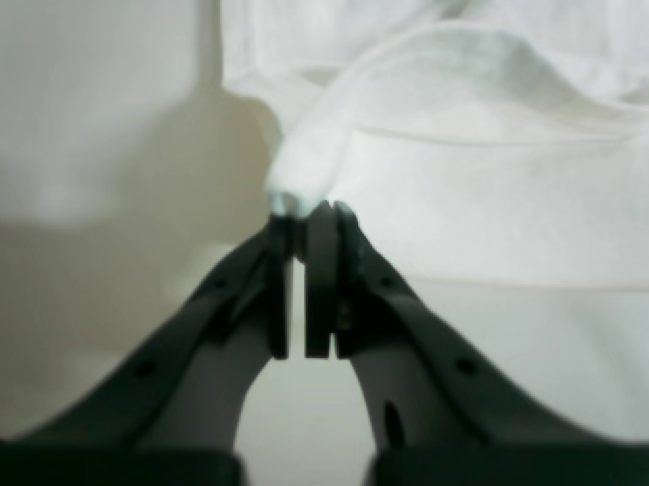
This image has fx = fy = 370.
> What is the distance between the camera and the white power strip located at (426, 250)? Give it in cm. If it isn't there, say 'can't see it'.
can't see it
